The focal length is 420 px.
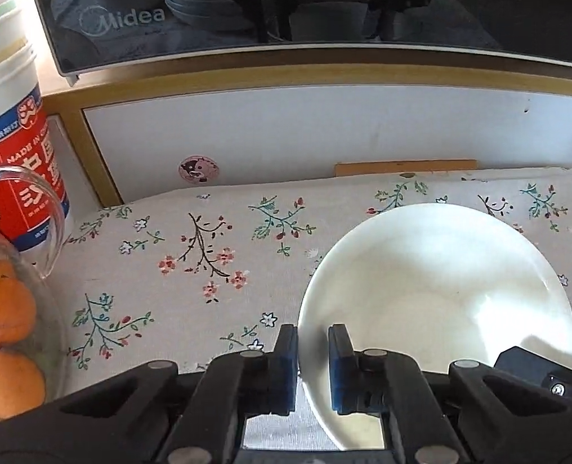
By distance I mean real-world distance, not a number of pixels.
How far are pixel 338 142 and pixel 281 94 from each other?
0.184ft

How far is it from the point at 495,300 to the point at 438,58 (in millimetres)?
161

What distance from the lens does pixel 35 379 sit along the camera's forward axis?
0.171 meters

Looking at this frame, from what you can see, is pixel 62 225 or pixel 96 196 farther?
pixel 96 196

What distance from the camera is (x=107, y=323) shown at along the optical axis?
0.721ft

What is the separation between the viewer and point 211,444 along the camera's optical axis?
0.062 metres

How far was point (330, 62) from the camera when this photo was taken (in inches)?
9.38

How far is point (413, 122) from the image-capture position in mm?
276

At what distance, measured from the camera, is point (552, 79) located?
24.3 centimetres

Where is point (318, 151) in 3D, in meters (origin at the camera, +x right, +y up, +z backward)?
(0.022, 0.057, -0.291)

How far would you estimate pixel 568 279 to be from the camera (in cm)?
23.7

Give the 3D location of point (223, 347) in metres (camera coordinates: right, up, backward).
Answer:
(-0.033, -0.061, -0.216)

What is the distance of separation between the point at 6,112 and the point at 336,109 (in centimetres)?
19.9

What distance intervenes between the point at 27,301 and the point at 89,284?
57 millimetres

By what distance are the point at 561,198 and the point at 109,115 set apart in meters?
0.333

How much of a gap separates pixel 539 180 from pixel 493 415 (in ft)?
0.914

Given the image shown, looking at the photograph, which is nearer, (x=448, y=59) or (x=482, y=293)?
(x=482, y=293)

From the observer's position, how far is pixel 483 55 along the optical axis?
24.7cm

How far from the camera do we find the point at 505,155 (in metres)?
0.301

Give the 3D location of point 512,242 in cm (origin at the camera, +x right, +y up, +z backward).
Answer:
(9.8, -0.4, -16.4)

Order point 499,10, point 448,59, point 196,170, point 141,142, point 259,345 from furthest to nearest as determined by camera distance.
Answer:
point 196,170
point 141,142
point 448,59
point 259,345
point 499,10

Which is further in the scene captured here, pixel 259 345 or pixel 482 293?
pixel 259 345

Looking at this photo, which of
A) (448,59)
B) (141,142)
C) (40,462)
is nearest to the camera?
(40,462)
